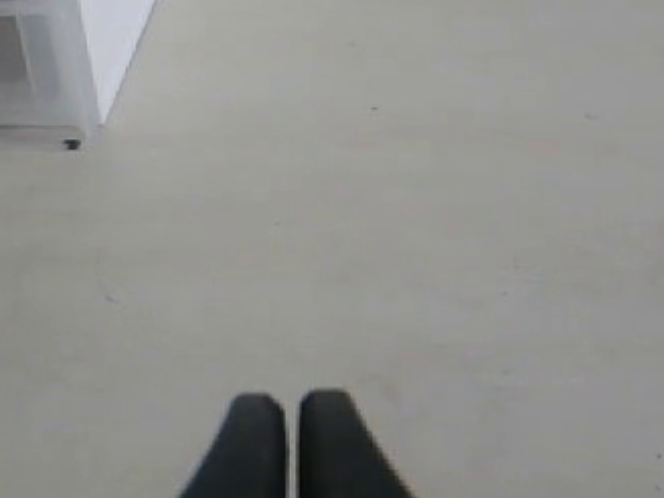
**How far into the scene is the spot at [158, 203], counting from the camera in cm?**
44

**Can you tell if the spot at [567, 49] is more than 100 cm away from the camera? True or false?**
False.

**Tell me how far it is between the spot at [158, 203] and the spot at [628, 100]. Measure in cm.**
24

